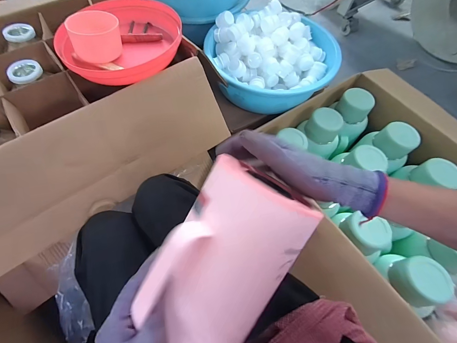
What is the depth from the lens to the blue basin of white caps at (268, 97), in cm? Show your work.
Edge pixels: (203, 51), (341, 51)
Real span across the view ≈ 39.3 cm
Span in pixels = 341 − 203 = 138 px
Focal length ≈ 250 px
Distance = focal length × real span ÷ span in pixels = 250 × 39.3 ÷ 138 = 71.2 cm
